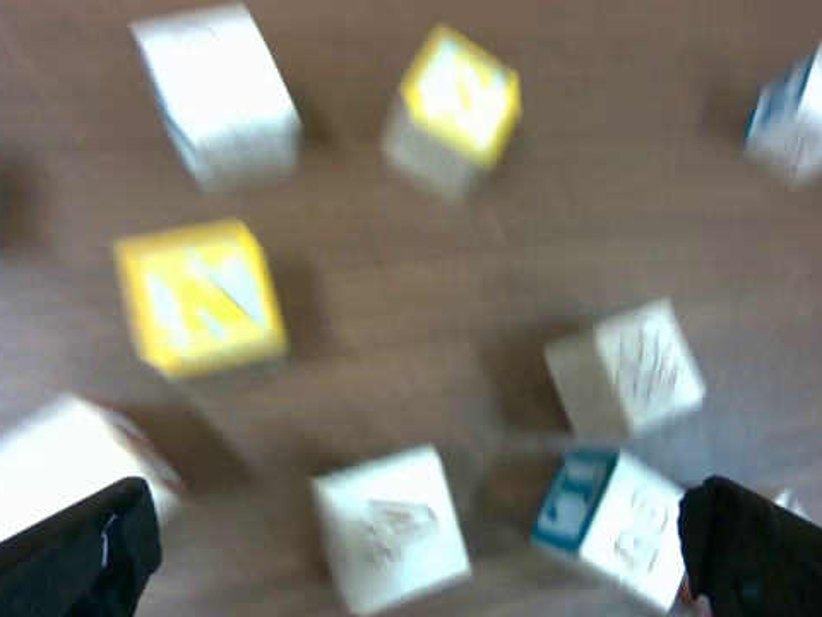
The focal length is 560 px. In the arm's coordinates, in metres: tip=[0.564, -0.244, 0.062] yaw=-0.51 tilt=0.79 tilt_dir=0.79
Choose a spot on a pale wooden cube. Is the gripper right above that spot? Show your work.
Pale wooden cube: pixel (228, 108)
Where the gripper would land: (382, 499)
Offset right in the picture ≈ -0.044 m
Offset up in the picture ≈ 0.096 m
Picture right, in the arm's axes = (cos(yaw), sin(yaw)) = (cos(-0.51), sin(-0.51)) = (0.873, -0.488)
Picture up, in the arm's axes = (-sin(yaw), cos(yaw)) = (0.488, 0.873)
Move = offset right · picture right + offset up · picture up = -0.044 · (0.873, -0.488) + 0.096 · (0.488, 0.873) = (0.008, 0.105) m
Target = tip + move = (0.564, -0.244) + (0.008, 0.105) = (0.572, -0.139) m
Length of the move = √(0.008² + 0.105²) = 0.105 m
Lined up (within 0.02 m)? 0.105 ≥ 0.02, so no
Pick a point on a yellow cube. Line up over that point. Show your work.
Yellow cube: pixel (201, 307)
Where the gripper would land: (382, 499)
Offset right in the picture ≈ -0.045 m
Offset up in the picture ≈ 0.041 m
Picture right, in the arm's axes = (cos(yaw), sin(yaw)) = (cos(-0.51), sin(-0.51)) = (0.873, -0.488)
Picture up, in the arm's axes = (-sin(yaw), cos(yaw)) = (0.488, 0.873)
Move = offset right · picture right + offset up · picture up = -0.045 · (0.873, -0.488) + 0.041 · (0.488, 0.873) = (-0.019, 0.058) m
Target = tip + move = (0.564, -0.244) + (-0.019, 0.058) = (0.545, -0.186) m
Length of the move = √((-0.019)² + 0.058²) = 0.061 m
Lined up to begin with (within 0.02 m)? 0.061 ≥ 0.02, so no
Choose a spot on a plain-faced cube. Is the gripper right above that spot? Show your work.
Plain-faced cube: pixel (624, 371)
Where the gripper would land: (382, 499)
Offset right in the picture ≈ 0.067 m
Offset up in the picture ≈ 0.034 m
Picture right, in the arm's axes = (cos(yaw), sin(yaw)) = (cos(-0.51), sin(-0.51)) = (0.873, -0.488)
Picture up, in the arm's axes = (-sin(yaw), cos(yaw)) = (0.488, 0.873)
Move = offset right · picture right + offset up · picture up = 0.067 · (0.873, -0.488) + 0.034 · (0.488, 0.873) = (0.075, -0.003) m
Target = tip + move = (0.564, -0.244) + (0.075, -0.003) = (0.639, -0.247) m
Length of the move = √(0.075² + (-0.003)²) = 0.075 m
Lined up (within 0.02 m)? 0.075 ≥ 0.02, so no
